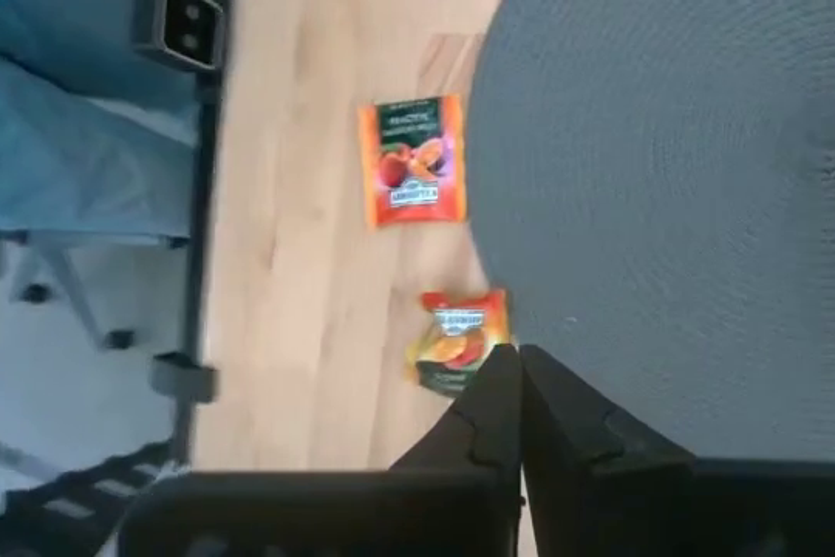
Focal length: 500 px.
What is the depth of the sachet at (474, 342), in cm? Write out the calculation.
Actual span ≈ 5.7 cm
Opposite edges: (417, 344), (511, 341)
Span in pixels = √((511 - 417)² + (344 - 341)²) = 94 px
Distance from the camera = focal length · actual span / span in pixels = 500 · 5.7 / 94 = 30.3 cm
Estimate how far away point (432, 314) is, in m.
0.31
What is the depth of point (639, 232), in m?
0.27
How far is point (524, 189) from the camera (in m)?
0.29
